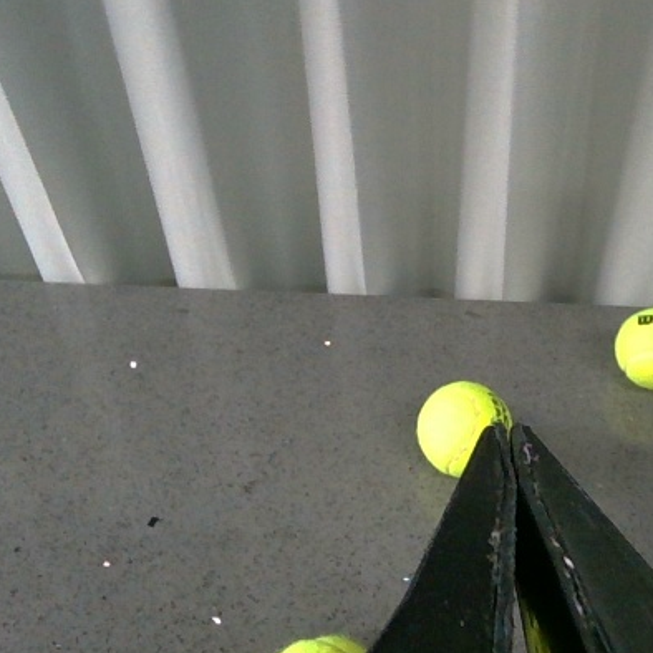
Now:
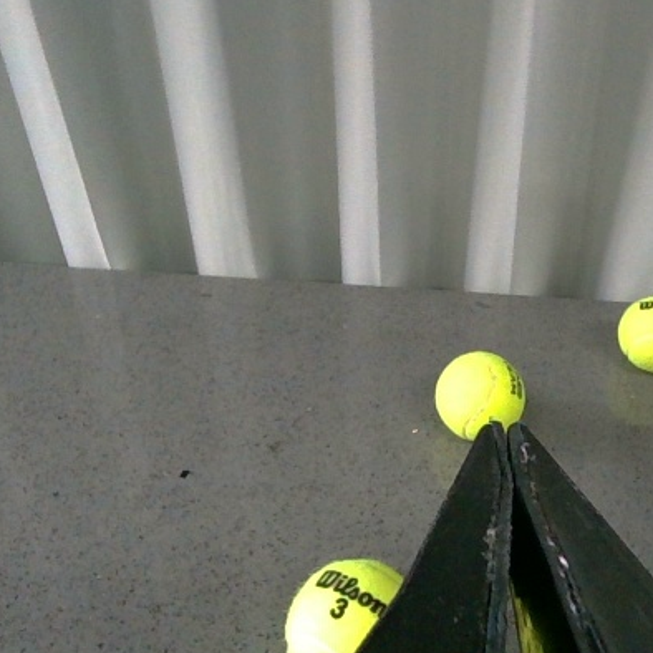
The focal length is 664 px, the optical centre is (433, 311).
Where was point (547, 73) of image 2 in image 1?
[536, 70]
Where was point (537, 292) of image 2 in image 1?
[532, 297]
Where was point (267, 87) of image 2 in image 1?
[235, 90]
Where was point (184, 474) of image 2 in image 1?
[153, 522]
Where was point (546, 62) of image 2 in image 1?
[533, 57]
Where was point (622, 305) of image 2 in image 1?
[621, 312]
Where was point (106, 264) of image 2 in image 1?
[80, 278]
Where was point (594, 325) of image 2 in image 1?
[591, 335]
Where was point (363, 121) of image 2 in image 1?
[339, 126]
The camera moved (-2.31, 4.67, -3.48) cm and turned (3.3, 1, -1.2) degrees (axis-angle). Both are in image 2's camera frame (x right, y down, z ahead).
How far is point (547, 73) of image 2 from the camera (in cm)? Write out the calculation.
Same point in image 1: (536, 70)
Lens distortion: small
With the camera's turn undone = (536, 70) rotated by (-3.3, -1, 1.2) degrees = (527, 115)
Parallax in y = 115 - 73 = 42 px
Pixels from centre = 115 - 311 = -196 px
Depth = (focal length * move down - pixels from centre * move ahead) / parallax = (664 * 4.67 - (-196) * (-3.48)) / 42 = (3100.88 - 682.08) / 42 = 2418.8 / 42 = 57.6 cm
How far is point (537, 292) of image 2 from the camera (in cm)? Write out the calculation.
Same point in image 1: (532, 297)
Lens distortion: small
With the camera's turn undone = (532, 297) rotated by (-3.3, -1, 1.2) degrees = (520, 337)
Parallax in y = 337 - 292 = 45 px
Pixels from centre = 337 - 311 = 26 px
Depth = (focal length * move down - pixels from centre * move ahead) / parallax = (664 * 4.67 - 26 * (-3.48)) / 45 = (3100.88 - (-90.48)) / 45 = 3191.36 / 45 = 70.9 cm
